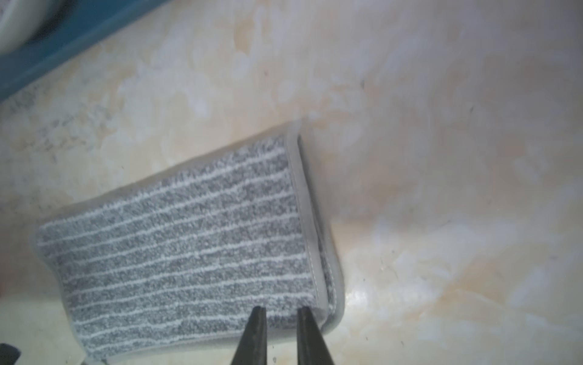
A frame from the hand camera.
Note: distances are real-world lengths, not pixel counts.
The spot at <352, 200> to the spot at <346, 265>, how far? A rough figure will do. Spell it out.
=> Four centimetres.
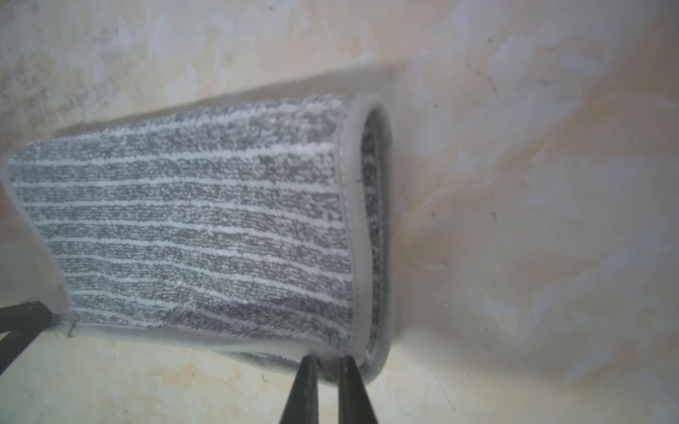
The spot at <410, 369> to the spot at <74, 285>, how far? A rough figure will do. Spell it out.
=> Twenty-five centimetres.
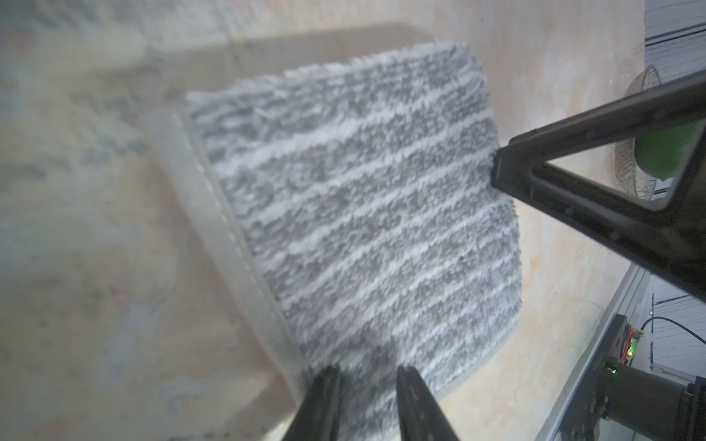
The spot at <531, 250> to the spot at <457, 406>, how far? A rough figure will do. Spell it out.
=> Twelve centimetres.
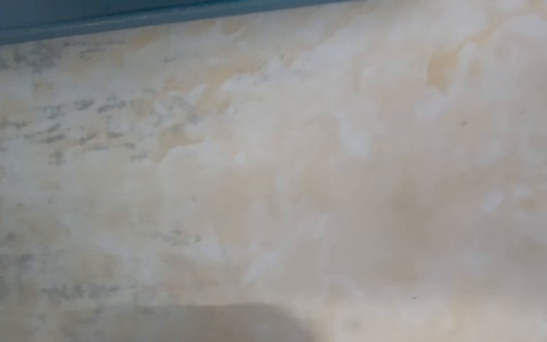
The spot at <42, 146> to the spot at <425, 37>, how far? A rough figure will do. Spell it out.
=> Twenty-one centimetres.
